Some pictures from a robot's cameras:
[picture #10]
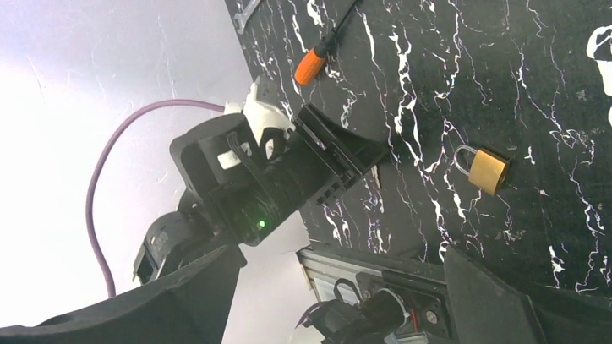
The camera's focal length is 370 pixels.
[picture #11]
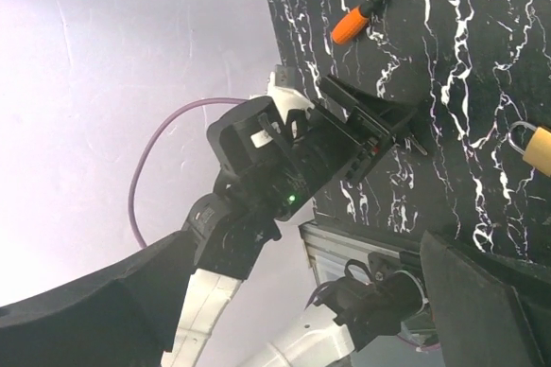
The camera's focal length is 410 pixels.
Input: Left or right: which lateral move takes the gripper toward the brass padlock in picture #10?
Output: right
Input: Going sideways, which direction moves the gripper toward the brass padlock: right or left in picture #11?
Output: right
